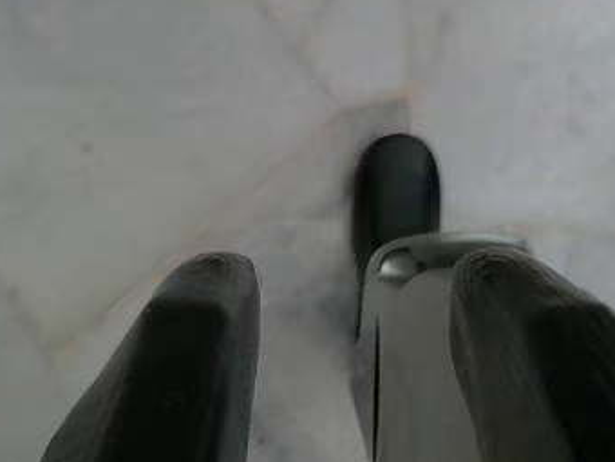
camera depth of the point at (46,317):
65 centimetres
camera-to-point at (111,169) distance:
64 centimetres
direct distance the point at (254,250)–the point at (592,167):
30 centimetres
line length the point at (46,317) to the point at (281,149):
26 centimetres
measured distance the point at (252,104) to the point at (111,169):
14 centimetres
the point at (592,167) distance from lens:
64 centimetres
